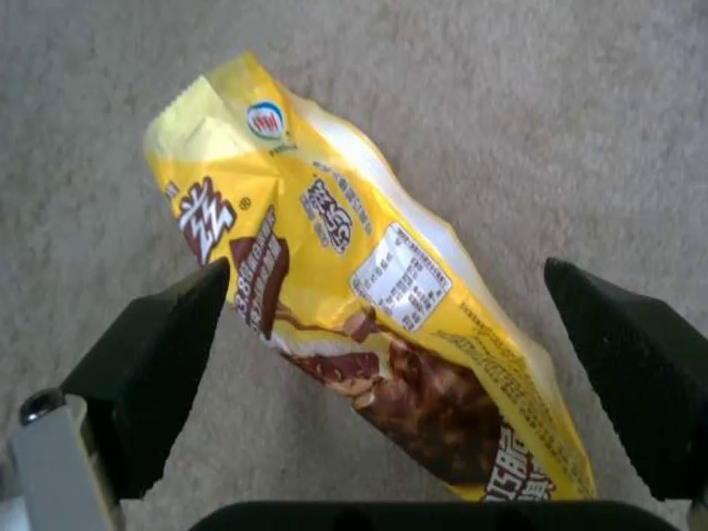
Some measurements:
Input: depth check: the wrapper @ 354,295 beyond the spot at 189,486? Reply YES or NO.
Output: NO
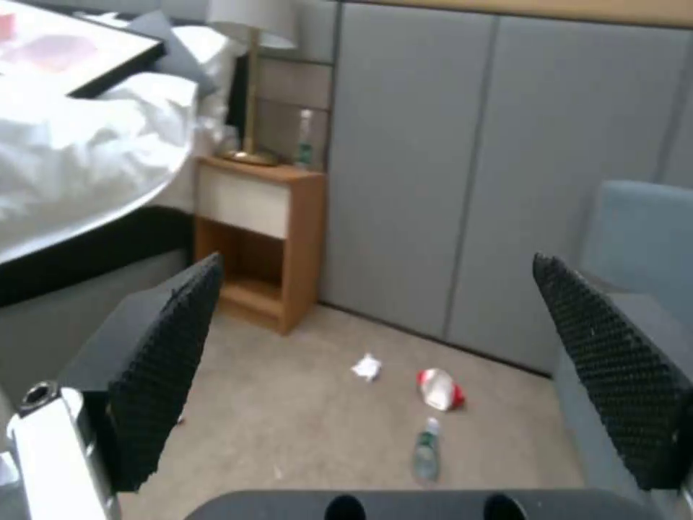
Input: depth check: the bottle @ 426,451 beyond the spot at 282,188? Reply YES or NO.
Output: NO
